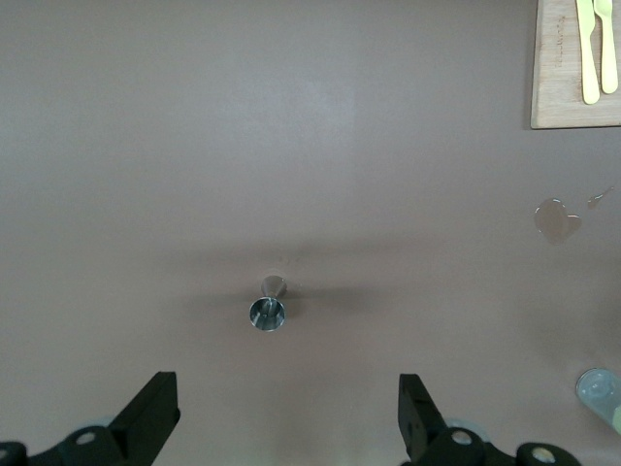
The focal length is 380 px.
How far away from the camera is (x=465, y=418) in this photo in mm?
668

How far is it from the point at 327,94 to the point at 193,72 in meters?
0.197

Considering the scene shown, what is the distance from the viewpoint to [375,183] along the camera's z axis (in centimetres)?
58.2

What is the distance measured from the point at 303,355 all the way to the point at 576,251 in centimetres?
48.4

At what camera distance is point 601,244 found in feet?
2.004

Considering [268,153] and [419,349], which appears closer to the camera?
[268,153]

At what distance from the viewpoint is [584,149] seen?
579 mm

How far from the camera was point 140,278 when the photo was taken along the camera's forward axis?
600mm

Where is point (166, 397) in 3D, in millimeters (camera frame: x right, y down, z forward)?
(-58, 63, 148)

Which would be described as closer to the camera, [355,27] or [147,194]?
[355,27]

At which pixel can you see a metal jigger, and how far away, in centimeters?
(267, 310), 51.2 centimeters

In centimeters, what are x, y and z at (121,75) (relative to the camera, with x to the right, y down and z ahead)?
(-27.8, -23.4, 53.9)

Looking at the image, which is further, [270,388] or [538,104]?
[270,388]

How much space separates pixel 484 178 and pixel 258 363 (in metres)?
0.476

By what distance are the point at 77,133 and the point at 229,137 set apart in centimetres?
22.5

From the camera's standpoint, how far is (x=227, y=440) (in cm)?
66.3

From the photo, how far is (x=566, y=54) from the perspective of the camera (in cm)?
53.4

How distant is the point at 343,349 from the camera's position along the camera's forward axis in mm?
635
